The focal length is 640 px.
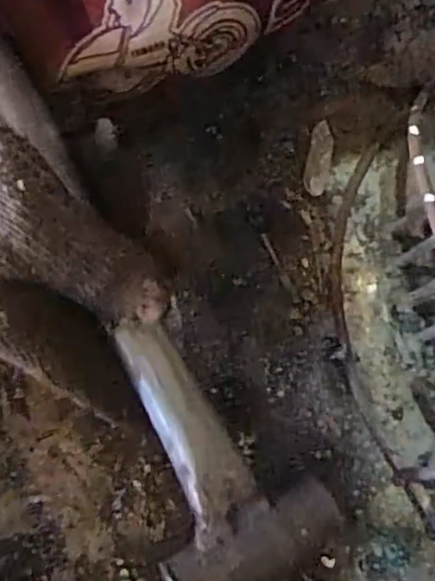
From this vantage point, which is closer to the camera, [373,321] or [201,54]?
[201,54]

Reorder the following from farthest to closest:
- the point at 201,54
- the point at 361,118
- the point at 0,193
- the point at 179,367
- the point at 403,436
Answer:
the point at 361,118 > the point at 403,436 > the point at 201,54 > the point at 179,367 > the point at 0,193

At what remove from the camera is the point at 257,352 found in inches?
12.21

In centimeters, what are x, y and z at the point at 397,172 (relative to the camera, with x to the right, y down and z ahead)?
(9.2, -6.0, 33.4)

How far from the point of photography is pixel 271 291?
0.32 m

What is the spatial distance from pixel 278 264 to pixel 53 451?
141 mm

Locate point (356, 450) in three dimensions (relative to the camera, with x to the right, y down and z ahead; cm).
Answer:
(6.5, 7.5, 30.0)

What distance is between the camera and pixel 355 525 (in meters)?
0.29

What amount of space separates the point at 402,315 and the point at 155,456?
0.452 feet

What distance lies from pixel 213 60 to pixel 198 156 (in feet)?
0.19

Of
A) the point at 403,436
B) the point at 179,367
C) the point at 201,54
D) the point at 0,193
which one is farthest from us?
the point at 403,436

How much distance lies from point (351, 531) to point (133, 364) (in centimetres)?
13.4

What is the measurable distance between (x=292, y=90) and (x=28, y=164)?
174mm

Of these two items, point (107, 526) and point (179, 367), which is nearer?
point (179, 367)

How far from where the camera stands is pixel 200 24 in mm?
259

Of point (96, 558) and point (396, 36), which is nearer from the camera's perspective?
point (96, 558)

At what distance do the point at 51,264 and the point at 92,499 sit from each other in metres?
0.13

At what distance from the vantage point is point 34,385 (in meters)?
0.29

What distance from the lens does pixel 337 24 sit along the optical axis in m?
0.35

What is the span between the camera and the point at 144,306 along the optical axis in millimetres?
221

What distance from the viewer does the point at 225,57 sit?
0.28 meters

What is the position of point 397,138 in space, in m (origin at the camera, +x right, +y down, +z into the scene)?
(0.093, -0.078, 0.337)

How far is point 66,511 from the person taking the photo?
283 millimetres
